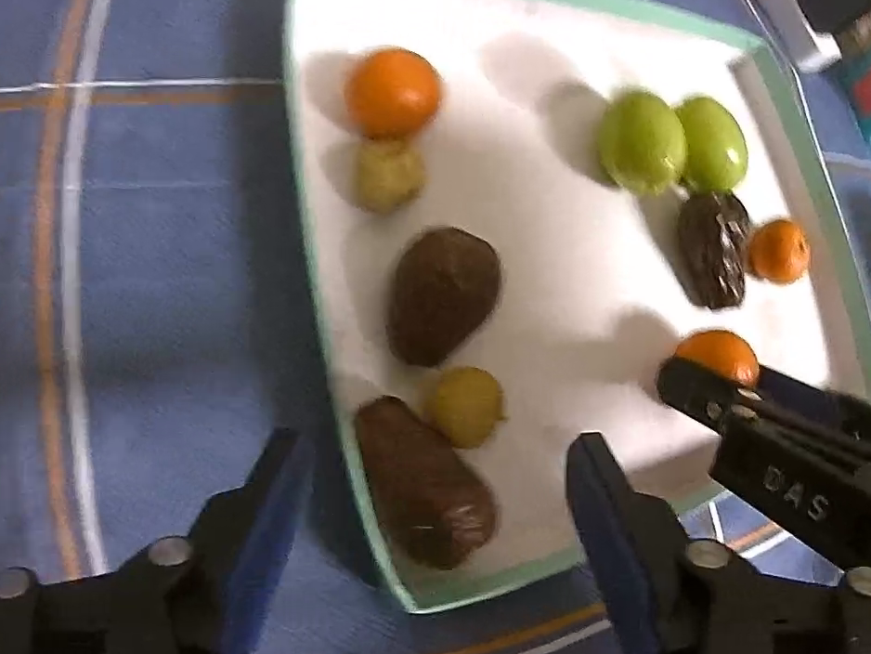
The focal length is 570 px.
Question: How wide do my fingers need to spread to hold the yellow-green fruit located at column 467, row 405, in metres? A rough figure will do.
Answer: 0.02 metres

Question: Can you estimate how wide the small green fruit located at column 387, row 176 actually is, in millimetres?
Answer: 24 millimetres

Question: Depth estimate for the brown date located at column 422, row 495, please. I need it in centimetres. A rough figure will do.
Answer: 15 centimetres

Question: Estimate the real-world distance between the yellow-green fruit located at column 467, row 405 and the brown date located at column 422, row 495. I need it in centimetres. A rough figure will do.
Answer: 3 centimetres

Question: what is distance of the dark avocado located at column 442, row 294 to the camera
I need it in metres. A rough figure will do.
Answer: 0.16 metres

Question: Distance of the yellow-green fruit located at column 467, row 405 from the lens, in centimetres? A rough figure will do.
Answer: 16 centimetres

